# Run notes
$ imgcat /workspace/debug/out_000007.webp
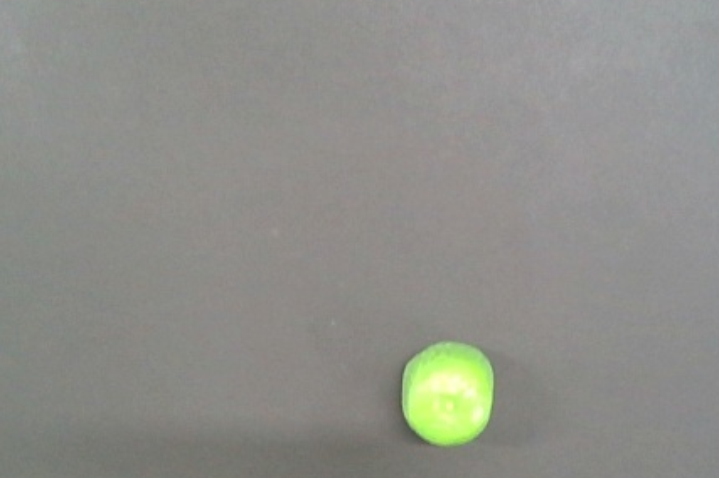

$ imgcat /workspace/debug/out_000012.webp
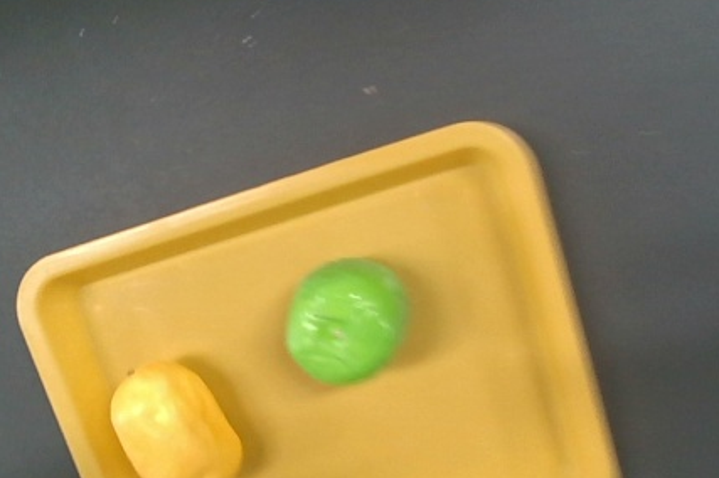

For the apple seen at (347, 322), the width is 6.5 cm.
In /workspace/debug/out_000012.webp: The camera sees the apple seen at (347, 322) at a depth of 34.6 cm.
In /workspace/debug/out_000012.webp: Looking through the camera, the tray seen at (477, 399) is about 42.1 cm away.
